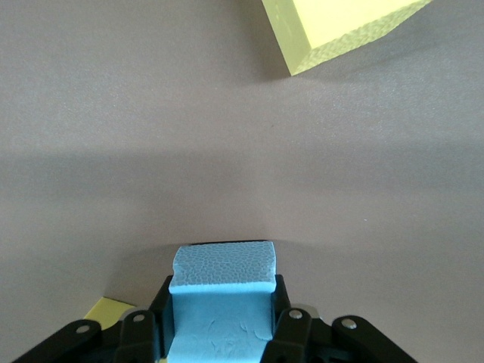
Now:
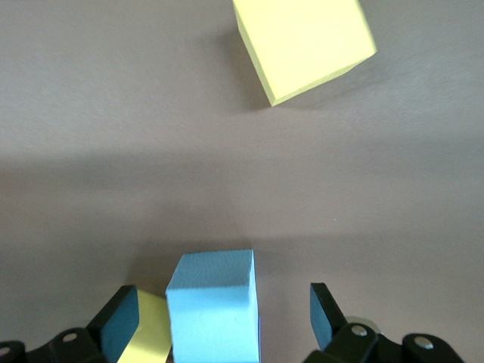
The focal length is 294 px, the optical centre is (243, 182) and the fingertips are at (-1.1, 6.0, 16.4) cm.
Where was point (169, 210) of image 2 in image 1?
[158, 206]
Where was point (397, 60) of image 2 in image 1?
[449, 21]
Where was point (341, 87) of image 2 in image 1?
[378, 54]
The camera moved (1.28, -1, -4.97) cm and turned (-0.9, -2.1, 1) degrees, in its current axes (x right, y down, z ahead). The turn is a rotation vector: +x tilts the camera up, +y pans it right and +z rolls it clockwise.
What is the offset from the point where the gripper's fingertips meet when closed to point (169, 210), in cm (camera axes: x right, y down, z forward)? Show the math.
In image 1: (158, 206)
Lens distortion: small
With the camera's turn undone = (158, 206) rotated by (0.9, 2.1, -1) degrees = (170, 203)
Disparity in y = 203 - 210 = -7 px, too small to triangulate
Depth by eye ≈ 24.6 cm
Right of the camera = (x - centre x) · depth / focal length = (169 - 243) · 24.6 / 294 = -6.2 cm
Down from the camera = (y - centre y) · depth / focal length = (210 - 182) · 24.6 / 294 = 2.3 cm
From the fingertips = (right, down, depth) - fingertips = (-6.2, 2.3, 24.6) - (-1.1, 6.0, 16.4) = (-5.1, -3.7, 8.2) cm
Between the fingers? no
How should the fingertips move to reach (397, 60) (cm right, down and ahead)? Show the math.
In image 1: (449, 21)
Lens distortion: small
With the camera's turn undone = (449, 21) rotated by (0.9, 2.1, -1) degrees = (464, 7)
Disparity in x = 464 - 397 = 67 px
Pixels from centre = 464 - 243 = 221 px
Depth = (focal length · move right - pixels from centre · move ahead) / disparity = (294 · 1.28 - 221 · (-4.97)) / 67 = (376.32 - (-1098.37)) / 67 = 1474.69 / 67 = 22.0 cm
Right of the camera ≈ 11.6 cm
Down from the camera ≈ -9.3 cm
From the fingertips = (right, down, depth) - fingertips = (11.6, -9.3, 22.0) - (-1.1, 6.0, 16.4) = (12.7, -15.3, 5.6) cm
Between the fingers? no
